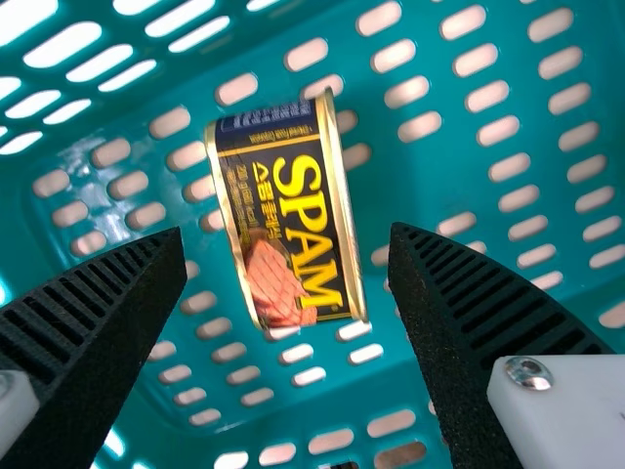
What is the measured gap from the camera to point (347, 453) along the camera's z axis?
19.5cm

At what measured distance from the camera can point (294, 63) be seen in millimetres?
182

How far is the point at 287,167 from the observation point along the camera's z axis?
14.2 centimetres

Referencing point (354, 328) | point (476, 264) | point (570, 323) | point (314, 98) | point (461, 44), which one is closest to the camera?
point (570, 323)

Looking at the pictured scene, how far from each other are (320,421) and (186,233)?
13.1 centimetres

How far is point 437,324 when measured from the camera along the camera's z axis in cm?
9.2

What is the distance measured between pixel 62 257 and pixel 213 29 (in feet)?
0.49

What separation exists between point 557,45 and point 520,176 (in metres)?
0.06

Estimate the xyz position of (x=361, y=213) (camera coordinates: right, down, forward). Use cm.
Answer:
(2.6, -0.8, 20.2)

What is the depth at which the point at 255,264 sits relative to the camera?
15.4 centimetres

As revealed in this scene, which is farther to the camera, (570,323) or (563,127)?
(563,127)

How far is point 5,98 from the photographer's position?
0.446 feet

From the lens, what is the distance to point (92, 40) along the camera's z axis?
0.13 m

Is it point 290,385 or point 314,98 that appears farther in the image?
point 290,385

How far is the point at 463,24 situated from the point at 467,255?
0.13 meters

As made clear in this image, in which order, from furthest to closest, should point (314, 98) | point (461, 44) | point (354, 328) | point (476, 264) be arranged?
point (354, 328), point (461, 44), point (314, 98), point (476, 264)

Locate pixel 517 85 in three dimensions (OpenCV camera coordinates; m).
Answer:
(0.099, -0.069, 0.183)

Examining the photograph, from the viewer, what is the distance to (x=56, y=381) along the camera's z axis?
7.1 cm

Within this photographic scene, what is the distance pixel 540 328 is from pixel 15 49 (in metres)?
0.16

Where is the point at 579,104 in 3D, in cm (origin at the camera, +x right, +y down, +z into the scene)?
(13.1, -6.1, 18.5)

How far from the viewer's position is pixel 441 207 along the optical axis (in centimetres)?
20.1

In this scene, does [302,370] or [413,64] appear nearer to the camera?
[413,64]

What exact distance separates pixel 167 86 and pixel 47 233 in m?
0.10
